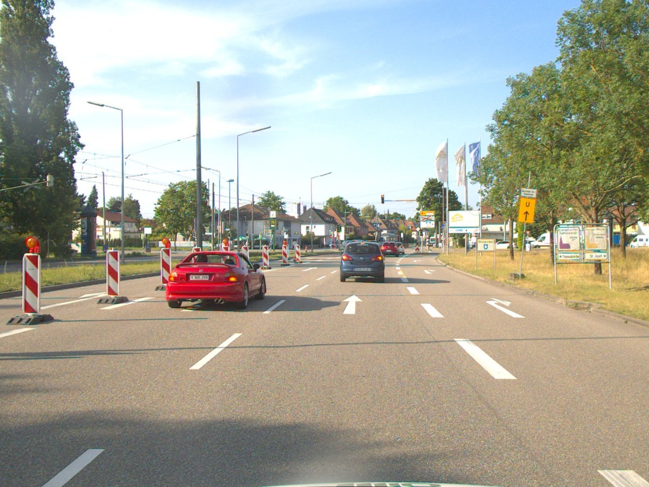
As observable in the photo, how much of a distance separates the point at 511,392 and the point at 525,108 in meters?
22.8

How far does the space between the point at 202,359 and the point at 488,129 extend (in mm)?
24857

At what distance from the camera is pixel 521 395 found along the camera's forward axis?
6.50 meters

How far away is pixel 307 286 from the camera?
2190 cm

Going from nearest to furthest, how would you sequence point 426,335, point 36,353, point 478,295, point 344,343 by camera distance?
point 36,353
point 344,343
point 426,335
point 478,295

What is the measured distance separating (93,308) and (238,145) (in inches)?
1269

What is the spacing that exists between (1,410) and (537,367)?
19.4 ft

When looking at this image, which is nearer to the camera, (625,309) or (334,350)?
(334,350)

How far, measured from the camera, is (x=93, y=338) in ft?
33.5

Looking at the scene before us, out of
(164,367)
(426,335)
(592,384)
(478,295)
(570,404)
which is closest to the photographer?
(570,404)

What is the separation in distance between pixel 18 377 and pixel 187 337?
129 inches

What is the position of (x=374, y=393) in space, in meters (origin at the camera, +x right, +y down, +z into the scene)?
(0.52, 1.47, 6.75)

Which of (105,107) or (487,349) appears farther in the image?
(105,107)

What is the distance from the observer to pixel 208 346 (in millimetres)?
9524

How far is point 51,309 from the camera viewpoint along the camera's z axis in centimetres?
1434

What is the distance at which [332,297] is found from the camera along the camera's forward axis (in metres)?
17.9

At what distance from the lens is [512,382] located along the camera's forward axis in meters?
7.20

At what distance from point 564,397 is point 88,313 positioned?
33.5 feet

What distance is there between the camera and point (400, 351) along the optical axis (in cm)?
907

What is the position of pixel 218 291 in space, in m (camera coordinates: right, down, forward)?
(-2.15, 0.94, 13.36)

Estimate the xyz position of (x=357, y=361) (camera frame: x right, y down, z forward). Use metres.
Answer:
(0.42, 1.44, 8.41)

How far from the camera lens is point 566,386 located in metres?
6.98

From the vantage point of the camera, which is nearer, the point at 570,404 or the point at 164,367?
the point at 570,404
